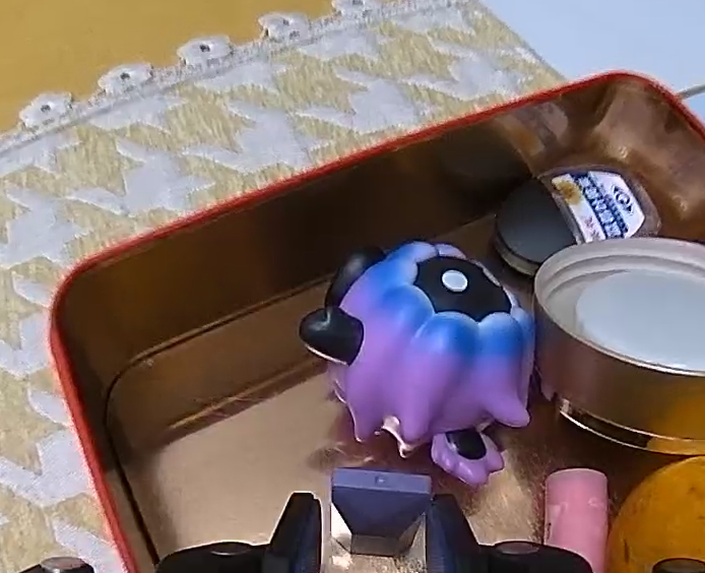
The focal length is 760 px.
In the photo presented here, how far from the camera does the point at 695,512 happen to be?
14.9 centimetres

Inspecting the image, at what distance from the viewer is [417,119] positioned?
28.1 centimetres

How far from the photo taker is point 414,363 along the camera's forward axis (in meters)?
0.166

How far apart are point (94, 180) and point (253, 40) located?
0.302ft

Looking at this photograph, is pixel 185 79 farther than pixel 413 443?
Yes

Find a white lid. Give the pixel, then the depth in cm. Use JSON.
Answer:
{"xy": [671, 345], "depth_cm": 16.5}

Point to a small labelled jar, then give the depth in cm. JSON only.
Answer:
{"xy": [585, 213], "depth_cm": 22.7}

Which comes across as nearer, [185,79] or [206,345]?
[206,345]

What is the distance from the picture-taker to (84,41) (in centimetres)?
30.7

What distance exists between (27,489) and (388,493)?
0.115 m

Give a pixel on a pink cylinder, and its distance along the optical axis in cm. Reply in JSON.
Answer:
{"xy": [577, 508], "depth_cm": 17.6}

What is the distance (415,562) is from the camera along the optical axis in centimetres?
19.0

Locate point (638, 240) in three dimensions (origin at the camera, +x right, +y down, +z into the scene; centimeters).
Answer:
(8.0, -1.4, 20.4)

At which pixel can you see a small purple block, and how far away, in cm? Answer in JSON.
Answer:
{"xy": [379, 508], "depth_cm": 15.7}

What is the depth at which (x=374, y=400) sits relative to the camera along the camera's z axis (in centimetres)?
17.2

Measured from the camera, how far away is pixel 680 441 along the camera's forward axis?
0.162 m

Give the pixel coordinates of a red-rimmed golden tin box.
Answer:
(77, 356)

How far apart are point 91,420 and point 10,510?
6.6 centimetres

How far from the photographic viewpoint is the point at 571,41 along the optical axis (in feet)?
1.035

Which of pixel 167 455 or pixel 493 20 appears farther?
pixel 493 20

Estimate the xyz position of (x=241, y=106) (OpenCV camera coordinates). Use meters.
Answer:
(-0.043, -0.069, 0.284)

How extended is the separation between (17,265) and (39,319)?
25 mm
